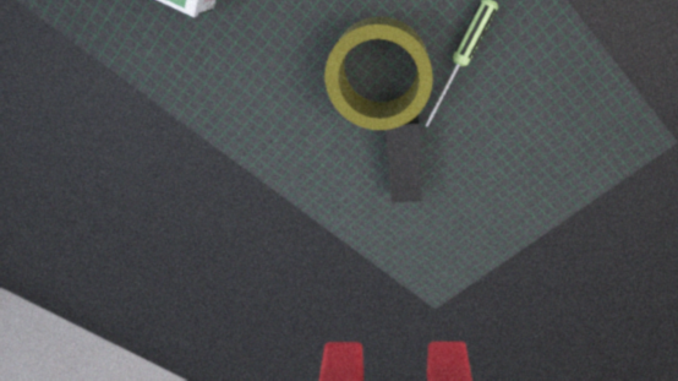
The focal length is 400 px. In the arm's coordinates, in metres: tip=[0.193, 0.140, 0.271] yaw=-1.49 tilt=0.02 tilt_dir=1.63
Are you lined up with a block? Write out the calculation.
Block: pixel (404, 162)
Going straight down, the gripper lands at: (398, 65)
Error right in the picture ≈ 0.007 m
Error up in the picture ≈ -0.099 m
Picture right, in the arm's axes = (cos(yaw), sin(yaw)) = (cos(-1.49), sin(-1.49)) = (0.081, -0.997)
Picture up, in the arm's axes = (-sin(yaw), cos(yaw)) = (0.997, 0.081)
Move = error right × picture right + error up × picture up = 0.007 × (0.081, -0.997) + (-0.099) × (0.997, 0.081) = (-0.098, -0.015) m
Goal = tip + move = (0.193, 0.140) + (-0.098, -0.015) = (0.095, 0.125) m
Length of the move = √((-0.098)² + (-0.015)²) = 0.099 m
Lined up (within 0.02 m)? 0.099 ≥ 0.02, so no
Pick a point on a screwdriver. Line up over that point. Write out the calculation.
Screwdriver: pixel (470, 41)
Going straight down, the gripper lands at: (398, 65)
Error right in the picture ≈ 0.069 m
Error up in the picture ≈ 0.027 m
Picture right, in the arm's axes = (cos(yaw), sin(yaw)) = (cos(-1.49), sin(-1.49)) = (0.081, -0.997)
Picture up, in the arm's axes = (-sin(yaw), cos(yaw)) = (0.997, 0.081)
Move = error right × picture right + error up × picture up = 0.069 × (0.081, -0.997) + 0.027 × (0.997, 0.081) = (0.033, -0.067) m
Goal = tip + move = (0.193, 0.140) + (0.033, -0.067) = (0.226, 0.073) m
Length of the move = √(0.033² + (-0.067)²) = 0.075 m
Lined up before moving (within 0.02 m)? 0.075 ≥ 0.02, so no
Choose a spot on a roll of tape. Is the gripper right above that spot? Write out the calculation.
Roll of tape: pixel (370, 108)
Going straight down, the gripper lands at: (398, 65)
Error right in the picture ≈ -0.029 m
Error up in the picture ≈ -0.039 m
Picture right, in the arm's axes = (cos(yaw), sin(yaw)) = (cos(-1.49), sin(-1.49)) = (0.081, -0.997)
Picture up, in the arm's axes = (-sin(yaw), cos(yaw)) = (0.997, 0.081)
Move = error right × picture right + error up × picture up = -0.029 × (0.081, -0.997) + (-0.039) × (0.997, 0.081) = (-0.041, 0.026) m
Goal = tip + move = (0.193, 0.140) + (-0.041, 0.026) = (0.152, 0.166) m
Length of the move = √((-0.041)² + 0.026²) = 0.049 m
Lined up (within 0.02 m)? 0.049 ≥ 0.02, so no
